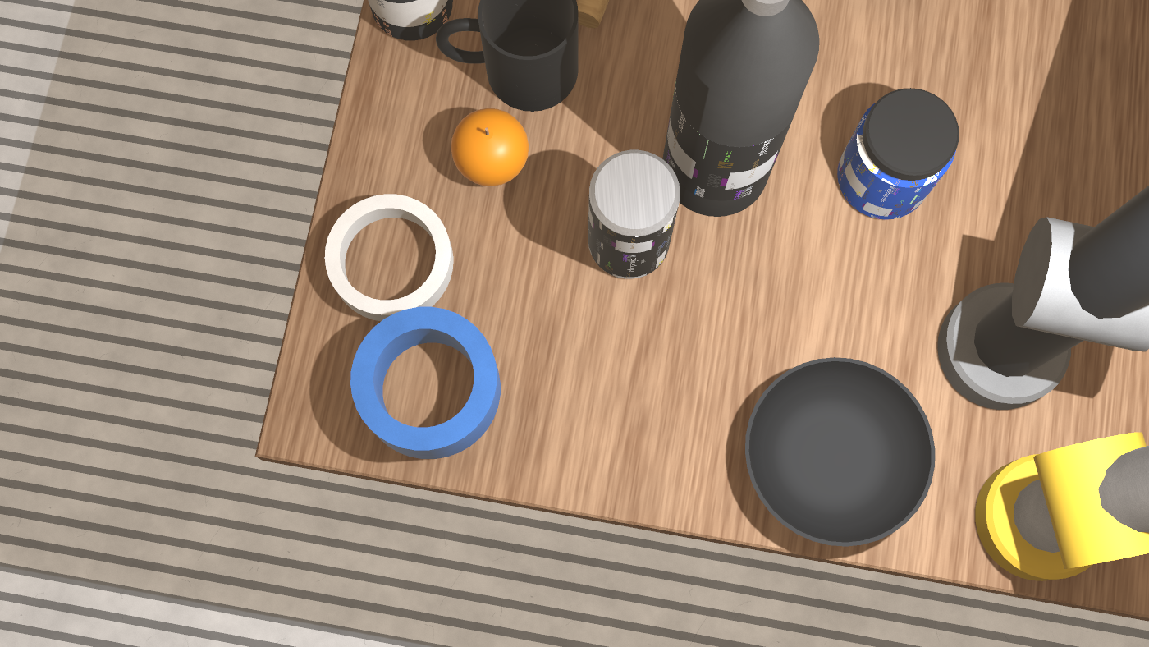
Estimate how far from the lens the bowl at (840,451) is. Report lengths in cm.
102.2 centimetres

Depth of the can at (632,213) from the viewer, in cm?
94.4 centimetres

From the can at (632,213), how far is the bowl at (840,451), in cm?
25.5 centimetres

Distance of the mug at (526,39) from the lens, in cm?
110.5 centimetres

